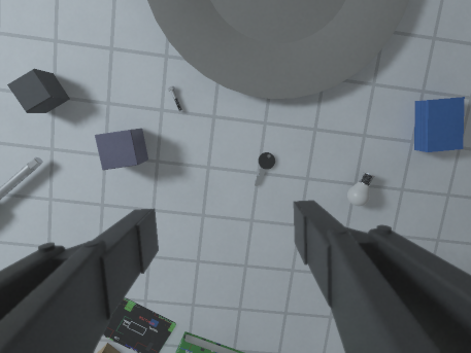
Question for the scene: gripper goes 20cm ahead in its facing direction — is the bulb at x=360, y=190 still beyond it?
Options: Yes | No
No
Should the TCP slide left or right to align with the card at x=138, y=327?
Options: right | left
left
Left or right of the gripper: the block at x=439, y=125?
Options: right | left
right
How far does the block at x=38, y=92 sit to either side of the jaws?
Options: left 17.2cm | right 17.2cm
left 17.2cm
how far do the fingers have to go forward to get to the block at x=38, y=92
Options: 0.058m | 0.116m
0.116m
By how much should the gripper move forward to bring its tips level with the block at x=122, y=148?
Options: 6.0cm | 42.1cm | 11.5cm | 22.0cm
11.5cm
